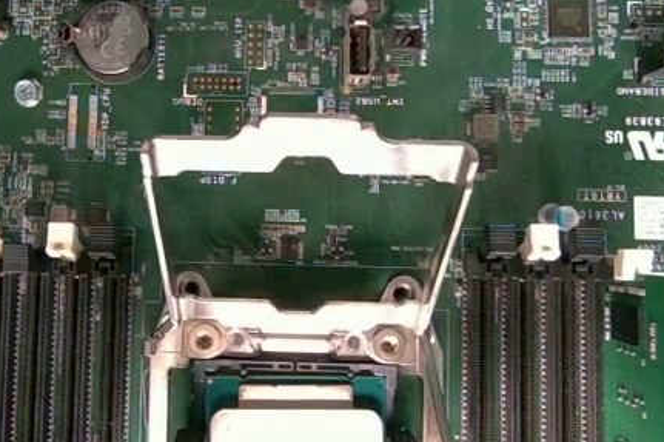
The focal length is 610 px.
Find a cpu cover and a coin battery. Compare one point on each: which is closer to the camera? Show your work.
Cpu cover: pixel (307, 142), depth ≈ 10.7 cm
Coin battery: pixel (108, 40), depth ≈ 16.3 cm
Compare the depths: 10.7 < 16.3
Answer: cpu cover
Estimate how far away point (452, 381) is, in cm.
15.6
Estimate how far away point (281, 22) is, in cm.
16.7
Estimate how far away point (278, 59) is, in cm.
16.6
